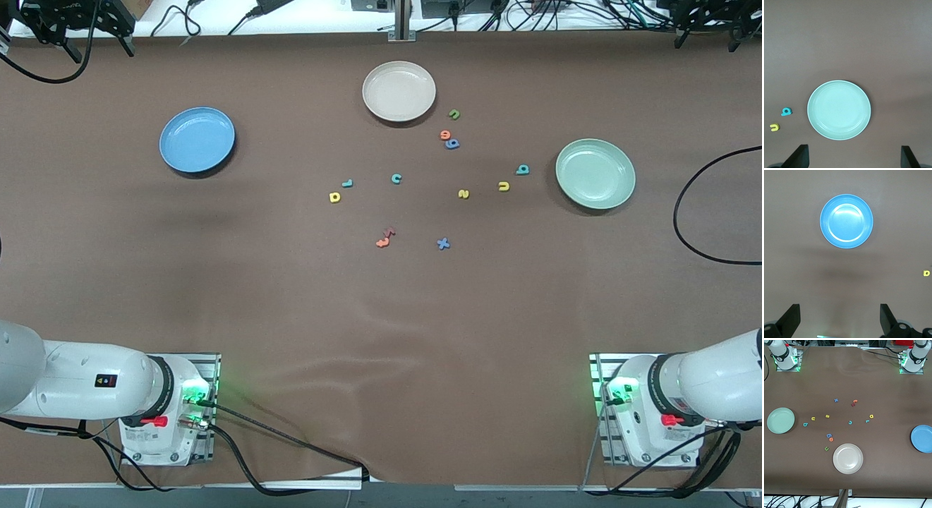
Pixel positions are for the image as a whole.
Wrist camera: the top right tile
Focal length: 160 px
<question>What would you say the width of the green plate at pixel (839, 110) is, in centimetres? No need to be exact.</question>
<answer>Close to 20 cm.</answer>
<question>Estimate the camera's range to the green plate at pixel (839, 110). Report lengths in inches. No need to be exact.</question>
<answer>Roughly 20 in.</answer>
